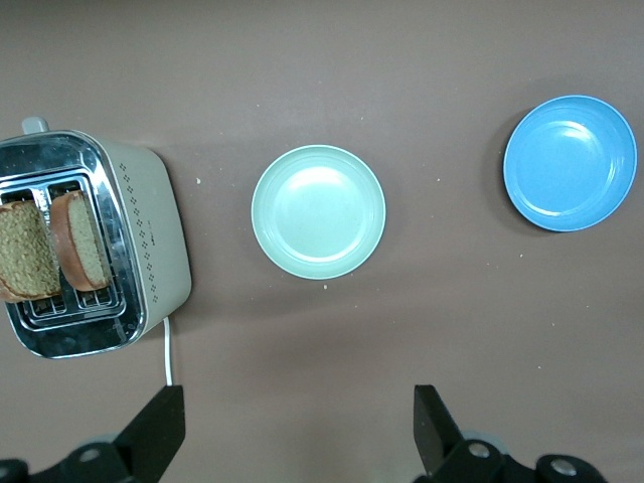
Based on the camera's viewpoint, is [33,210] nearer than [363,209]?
Yes

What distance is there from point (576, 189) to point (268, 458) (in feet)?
2.175

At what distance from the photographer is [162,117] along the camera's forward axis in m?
0.582

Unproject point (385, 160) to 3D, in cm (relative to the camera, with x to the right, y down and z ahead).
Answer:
(9.3, -13.0, 59.5)

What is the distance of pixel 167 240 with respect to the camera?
529 mm

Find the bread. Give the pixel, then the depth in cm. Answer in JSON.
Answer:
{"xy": [77, 242], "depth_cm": 39.1}

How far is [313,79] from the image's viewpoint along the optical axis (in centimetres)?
57.7

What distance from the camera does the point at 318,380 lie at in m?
0.643

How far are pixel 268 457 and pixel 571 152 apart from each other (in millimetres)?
693

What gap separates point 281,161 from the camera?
569mm

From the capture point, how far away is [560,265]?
24.34 inches

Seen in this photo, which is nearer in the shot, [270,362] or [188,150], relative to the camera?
[188,150]

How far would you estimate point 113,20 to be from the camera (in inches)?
22.13

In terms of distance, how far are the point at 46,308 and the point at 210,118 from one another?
33.3 centimetres

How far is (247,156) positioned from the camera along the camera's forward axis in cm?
59.1

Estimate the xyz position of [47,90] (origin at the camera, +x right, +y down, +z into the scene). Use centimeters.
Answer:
(-41.3, -23.2, 57.5)

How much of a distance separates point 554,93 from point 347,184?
0.341 m

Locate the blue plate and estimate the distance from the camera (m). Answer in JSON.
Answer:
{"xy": [570, 164], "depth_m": 0.590}
